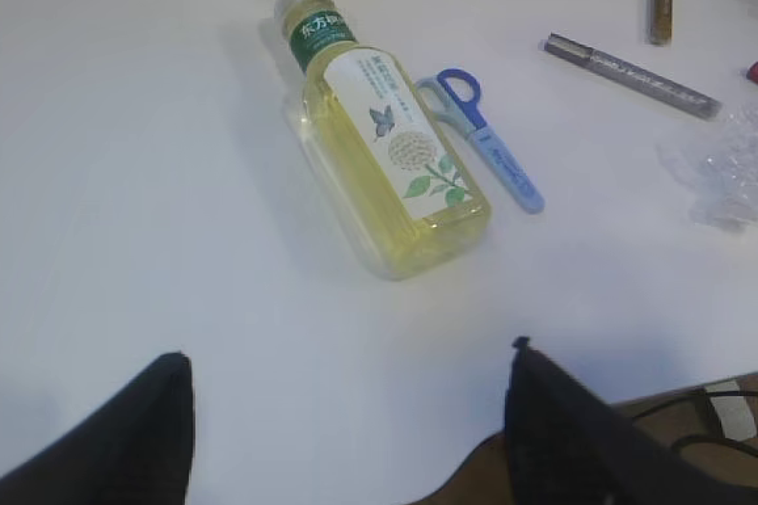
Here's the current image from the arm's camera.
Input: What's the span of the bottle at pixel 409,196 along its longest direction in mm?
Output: I'd put the bottle at pixel 409,196 at 206 millimetres.
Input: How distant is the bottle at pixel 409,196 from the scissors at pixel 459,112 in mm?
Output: Just about 125 millimetres.
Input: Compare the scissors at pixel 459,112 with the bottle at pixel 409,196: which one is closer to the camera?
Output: Closer: the bottle
